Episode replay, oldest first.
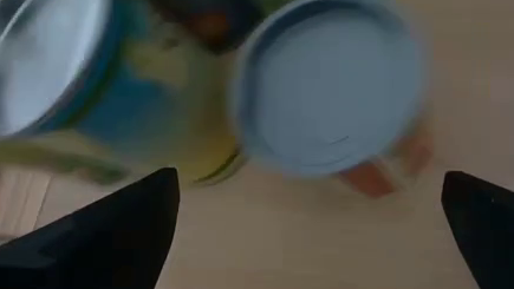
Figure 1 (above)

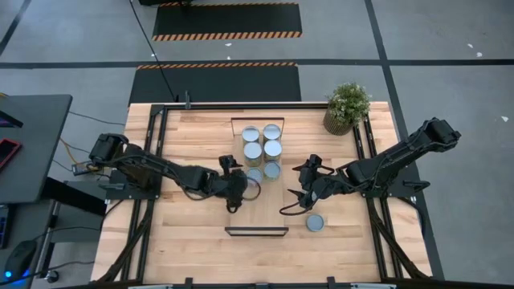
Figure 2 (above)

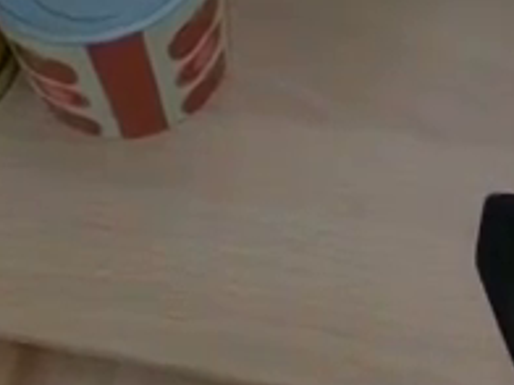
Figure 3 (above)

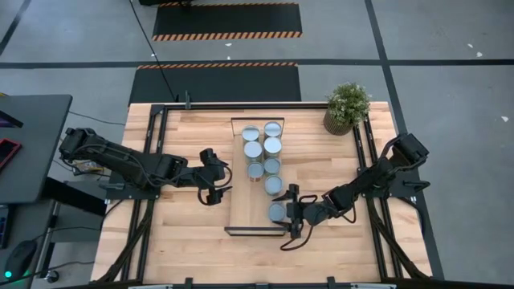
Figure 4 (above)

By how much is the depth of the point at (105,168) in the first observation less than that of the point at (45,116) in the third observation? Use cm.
3.7 cm
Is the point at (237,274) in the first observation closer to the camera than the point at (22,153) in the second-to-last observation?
yes
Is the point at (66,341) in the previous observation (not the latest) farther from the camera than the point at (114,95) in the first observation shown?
yes
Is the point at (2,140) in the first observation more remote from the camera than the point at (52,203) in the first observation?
no
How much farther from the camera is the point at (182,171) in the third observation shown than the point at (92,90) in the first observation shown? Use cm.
12.1 cm
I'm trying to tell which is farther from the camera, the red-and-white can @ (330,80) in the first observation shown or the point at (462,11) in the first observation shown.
the point at (462,11) in the first observation shown
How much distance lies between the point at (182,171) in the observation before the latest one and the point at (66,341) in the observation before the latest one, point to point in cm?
around 5.6 cm
